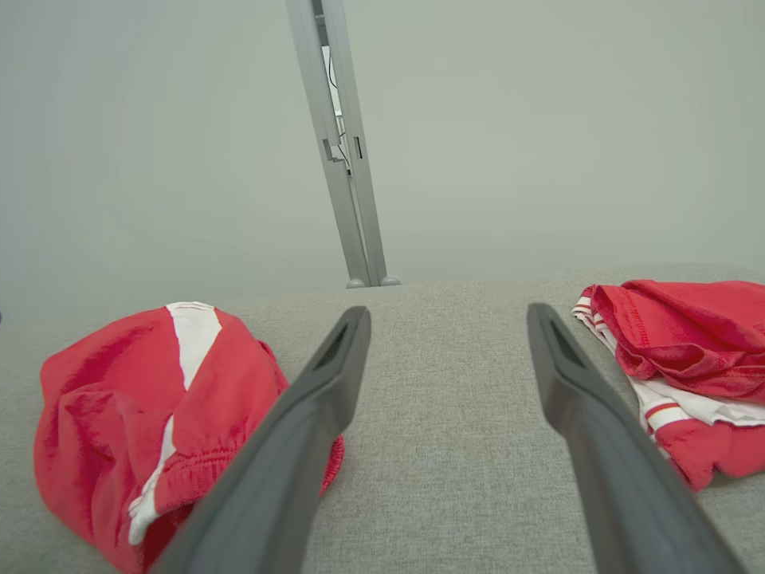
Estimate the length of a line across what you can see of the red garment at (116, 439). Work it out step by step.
True size ≈ 19.4 cm
Endpoints: (58, 516), (216, 310)
Size in the image = sqrt((216 - 58)^2 + (516 - 310)^2) = 260 px
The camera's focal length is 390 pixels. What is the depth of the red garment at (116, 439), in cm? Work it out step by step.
Distance = focal length * true size / size in the image = 390 * 19.4 / 260 = 29.1 cm
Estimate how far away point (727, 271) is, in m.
0.445
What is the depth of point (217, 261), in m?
0.760
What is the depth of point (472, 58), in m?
0.595
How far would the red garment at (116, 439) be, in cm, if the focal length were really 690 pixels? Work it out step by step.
Distance = focal length * true size / size in the image = 690 * 19.4 / 260 = 51.5 cm
